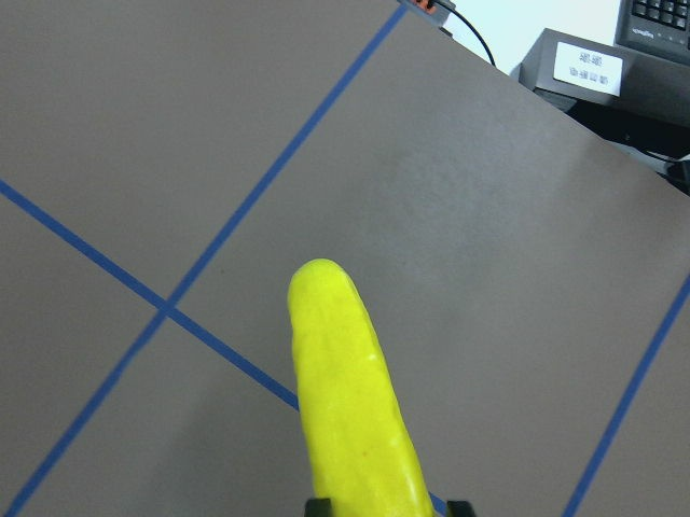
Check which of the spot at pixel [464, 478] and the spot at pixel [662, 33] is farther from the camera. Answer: The spot at pixel [662, 33]
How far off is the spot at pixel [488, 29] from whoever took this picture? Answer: 63.7 cm
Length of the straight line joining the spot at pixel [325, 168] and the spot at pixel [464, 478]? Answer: 31.8 cm
